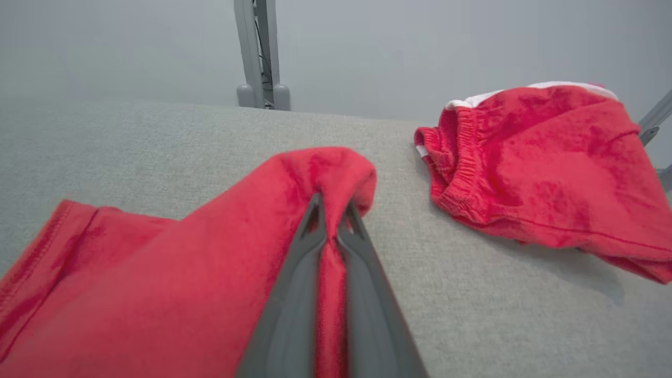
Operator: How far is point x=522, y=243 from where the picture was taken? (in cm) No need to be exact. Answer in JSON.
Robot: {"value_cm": 20}
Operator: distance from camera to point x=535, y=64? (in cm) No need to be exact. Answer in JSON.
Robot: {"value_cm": 56}
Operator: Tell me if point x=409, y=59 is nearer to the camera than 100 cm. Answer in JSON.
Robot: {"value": true}
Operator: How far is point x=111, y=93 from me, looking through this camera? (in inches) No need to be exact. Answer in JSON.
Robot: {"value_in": 24}
